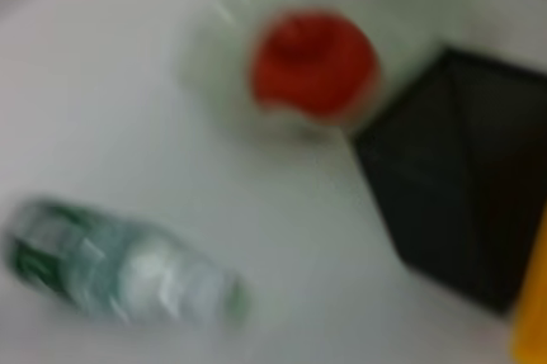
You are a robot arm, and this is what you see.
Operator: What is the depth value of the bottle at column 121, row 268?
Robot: approx. 41.1 centimetres
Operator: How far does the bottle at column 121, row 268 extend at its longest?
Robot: approx. 14.7 centimetres
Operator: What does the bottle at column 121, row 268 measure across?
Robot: approx. 5.9 centimetres
